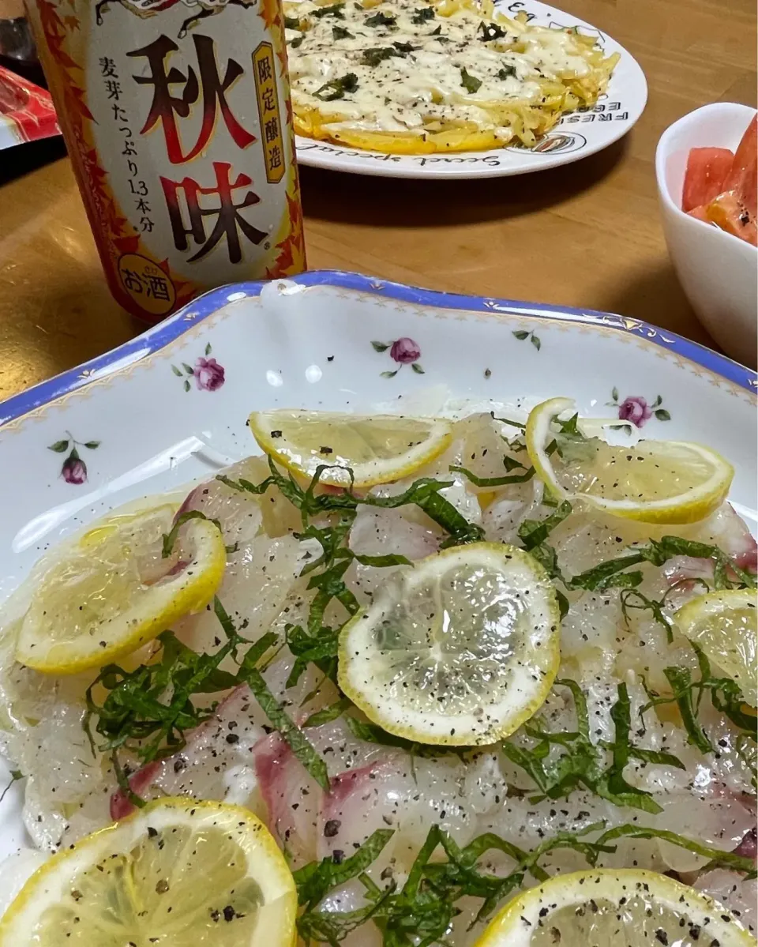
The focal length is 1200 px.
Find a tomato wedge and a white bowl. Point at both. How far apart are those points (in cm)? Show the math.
Tomato wedge: at (705, 176), depth ≈ 36.1 cm
White bowl: at (707, 244), depth ≈ 32.8 cm
Offset across the image ≈ 2.8 cm
Depth offset = 36.1 - 32.8 = 3.3 cm
Straight-line distance = √(offset across the image² + depth offset²) = √(2.8² + 3.3²) = 4.3 cm
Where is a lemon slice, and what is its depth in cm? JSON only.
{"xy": [455, 647], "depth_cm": 25.5}
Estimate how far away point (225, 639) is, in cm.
26.9
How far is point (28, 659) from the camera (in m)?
0.265
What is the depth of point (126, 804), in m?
0.248
